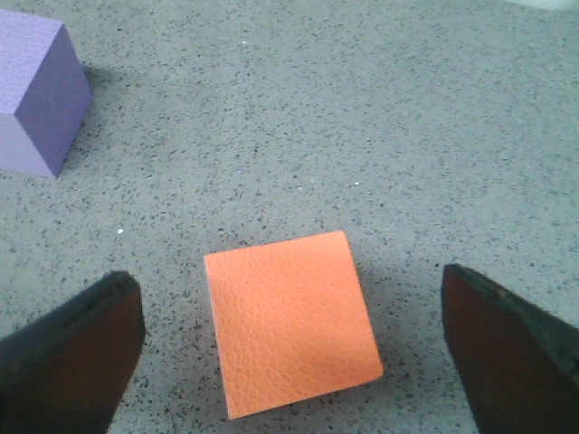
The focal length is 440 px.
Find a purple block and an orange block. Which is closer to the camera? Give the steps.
Purple block: at (45, 90), depth ≈ 21.5 cm
Orange block: at (296, 341), depth ≈ 16.2 cm
Depths: 16.2 < 21.5
Answer: orange block
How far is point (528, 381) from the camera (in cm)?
7.3
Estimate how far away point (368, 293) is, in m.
0.24
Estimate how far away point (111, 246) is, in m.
0.23
